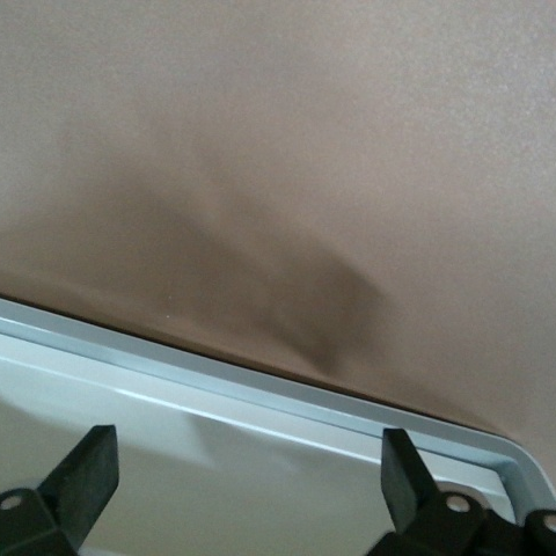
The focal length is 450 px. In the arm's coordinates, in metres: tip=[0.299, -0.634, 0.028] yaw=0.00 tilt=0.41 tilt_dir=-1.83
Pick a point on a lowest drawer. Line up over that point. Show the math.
Lowest drawer: at (253, 400)
Going straight down, the gripper lands at: (254, 428)
Error right in the image ≈ -0.002 m
Error up in the image ≈ 0.005 m
Image right, in the arm's axes = (cos(yaw), sin(yaw)) = (cos(0.00), sin(0.00)) = (1.000, 0.000)
Image up, in the arm's axes = (-sin(yaw), cos(yaw)) = (0.000, 1.000)
Move = error right × image right + error up × image up = -0.002 × (1.000, 0.000) + 0.005 × (0.000, 1.000) = (-0.002, 0.005) m
New position = tip + move = (0.299, -0.634) + (-0.002, 0.005) = (0.297, -0.629) m
Distance to move = √((-0.002)² + 0.005²) = 0.005 m
Lined up before moving (within 0.02 m)? 0.005 < 0.02, so yes
